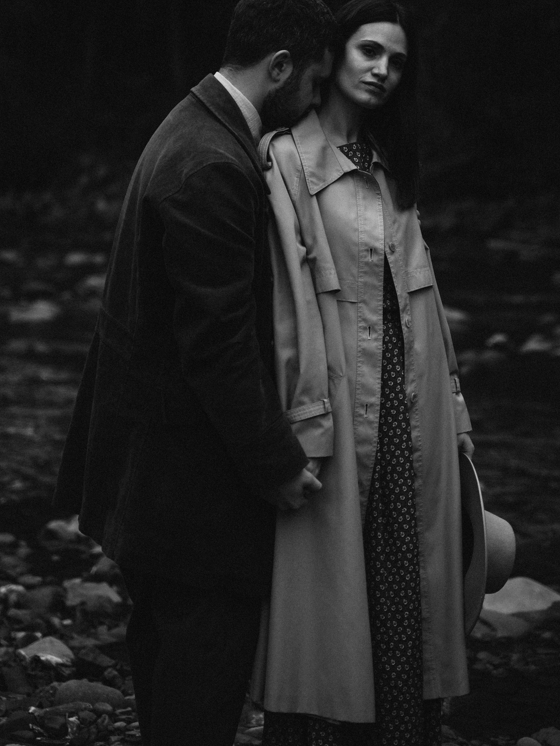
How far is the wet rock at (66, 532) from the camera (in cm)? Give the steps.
Endpoints: (39, 538), (88, 538)
Physical span: about 17.5 cm
Apparent span = 88 - 39 = 49 px
Focal length: about 1920 px
Distance = focal length * physical span / apparent span = 1920 * 17.5 / 49 = 685.7 cm
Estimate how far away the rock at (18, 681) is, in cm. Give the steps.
Endpoints: (1, 668), (31, 692)
Physical span: about 10.0 cm
Apparent span = sqrt((31 - 1)^2 + (692 - 668)^2) = 38 px
Distance = focal length * physical span / apparent span = 1920 * 10.0 / 38 = 505.3 cm
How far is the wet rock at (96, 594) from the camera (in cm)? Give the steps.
Endpoints: (65, 592), (122, 601)
Physical span: about 17.5 cm
Apparent span = sqrt((122 - 65)^2 + (601 - 592)^2) = 58 px
Distance = focal length * physical span / apparent span = 1920 * 17.5 / 58 = 579.3 cm
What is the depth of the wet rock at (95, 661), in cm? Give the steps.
Endpoints: (76, 661), (115, 661)
Physical span: about 10.5 cm
Apparent span = 115 - 76 = 39 px
Distance = focal length * physical span / apparent span = 1920 * 10.5 / 39 = 516.9 cm
